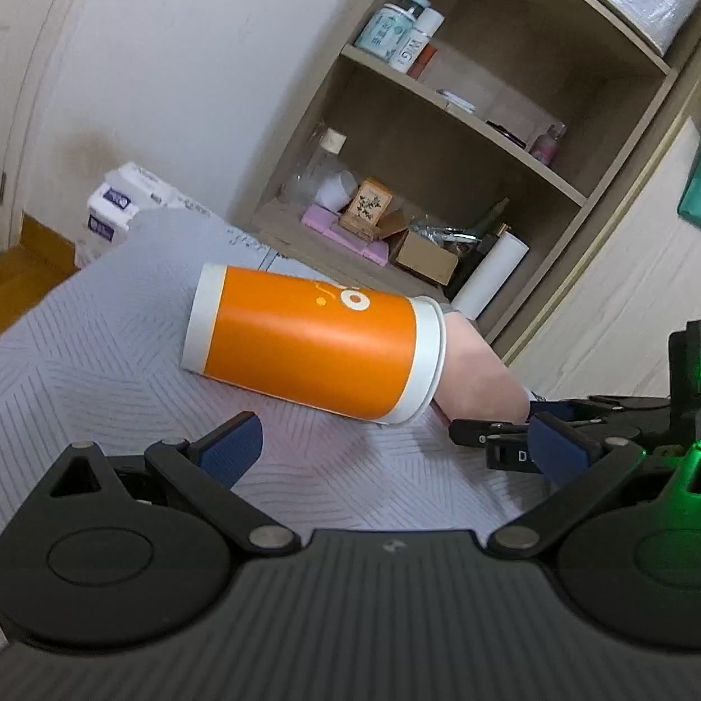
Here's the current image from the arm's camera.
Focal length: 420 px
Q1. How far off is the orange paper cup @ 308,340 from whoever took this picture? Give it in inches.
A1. About 8.0 inches

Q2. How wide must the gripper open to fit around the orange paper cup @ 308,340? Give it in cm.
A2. About 6.9 centimeters

